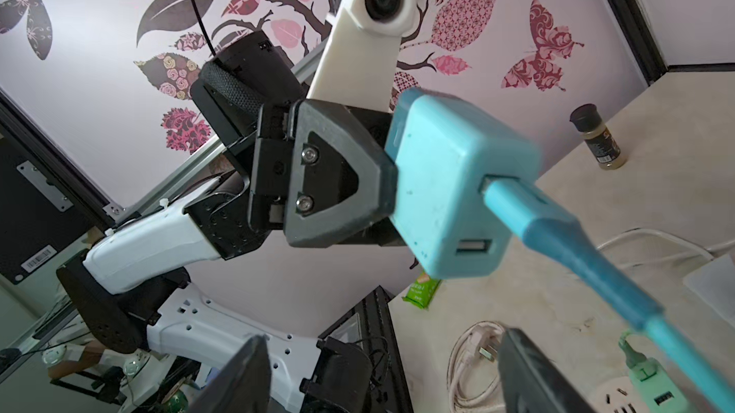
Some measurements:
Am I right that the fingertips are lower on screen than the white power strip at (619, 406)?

No

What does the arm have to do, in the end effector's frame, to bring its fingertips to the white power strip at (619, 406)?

8 in to the right, 9 in down, 5 in forward

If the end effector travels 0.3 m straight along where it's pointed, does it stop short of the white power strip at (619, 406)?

No

